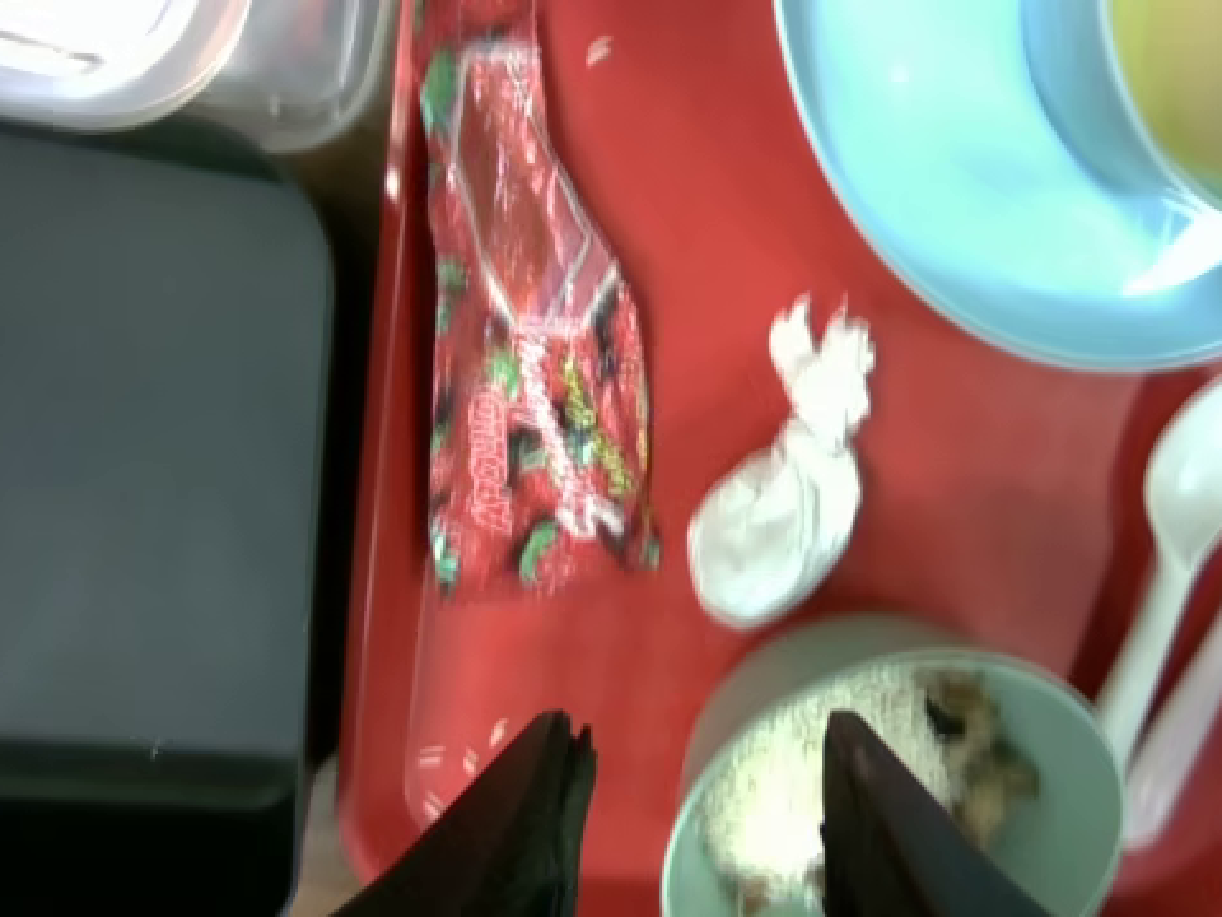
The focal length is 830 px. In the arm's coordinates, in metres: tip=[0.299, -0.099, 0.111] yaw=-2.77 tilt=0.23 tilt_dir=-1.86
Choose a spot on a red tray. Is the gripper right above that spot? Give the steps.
Red tray: at (1001, 546)
Where the gripper would land: (639, 468)
Gap right in the image ≈ 0.102 m
Gap up in the image ≈ -0.028 m
Image right, in the arm's axes = (cos(yaw), sin(yaw)) = (cos(-2.77), sin(-2.77)) = (-0.932, -0.363)
Image up, in the arm's axes = (-sin(yaw), cos(yaw)) = (0.363, -0.932)
Move = gap right * image right + gap up * image up = 0.102 * (-0.932, -0.363) + (-0.028) * (0.363, -0.932) = (-0.105, -0.011) m
New position = tip + move = (0.299, -0.099) + (-0.105, -0.011) = (0.194, -0.110) m
Length of the move = sqrt((-0.105)^2 + (-0.011)^2) = 0.106 m
Lined up (within 0.02 m)? 0.106 >= 0.02, so no
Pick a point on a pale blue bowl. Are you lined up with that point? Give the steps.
Pale blue bowl: at (1042, 230)
Where the gripper would land: (639, 468)
Gap right in the image ≈ 0.100 m
Gap up in the image ≈ 0.058 m
Image right, in the arm's axes = (cos(yaw), sin(yaw)) = (cos(-2.77), sin(-2.77)) = (-0.932, -0.363)
Image up, in the arm's axes = (-sin(yaw), cos(yaw)) = (0.363, -0.932)
Move = gap right * image right + gap up * image up = 0.100 * (-0.932, -0.363) + 0.058 * (0.363, -0.932) = (-0.072, -0.090) m
New position = tip + move = (0.299, -0.099) + (-0.072, -0.090) = (0.227, -0.189) m
Length of the move = sqrt((-0.072)^2 + (-0.090)^2) = 0.115 m
Lined up (within 0.02 m)? 0.115 >= 0.02, so no
